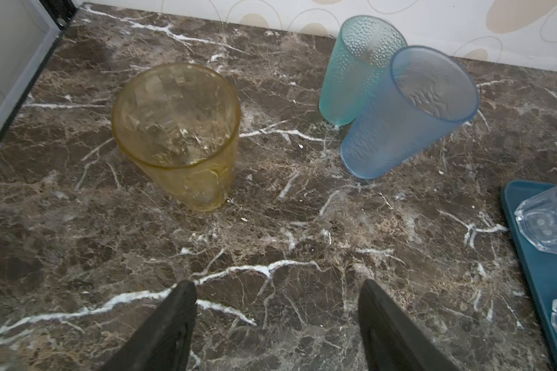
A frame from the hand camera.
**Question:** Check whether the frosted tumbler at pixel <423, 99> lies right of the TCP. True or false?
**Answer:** true

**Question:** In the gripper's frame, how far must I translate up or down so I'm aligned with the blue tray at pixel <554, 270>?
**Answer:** down: 6.3 in

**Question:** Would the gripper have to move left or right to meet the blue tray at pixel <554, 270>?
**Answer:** right

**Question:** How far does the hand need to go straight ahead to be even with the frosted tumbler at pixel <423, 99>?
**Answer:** 7.2 in

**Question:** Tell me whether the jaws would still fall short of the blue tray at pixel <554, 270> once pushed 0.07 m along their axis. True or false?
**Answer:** true

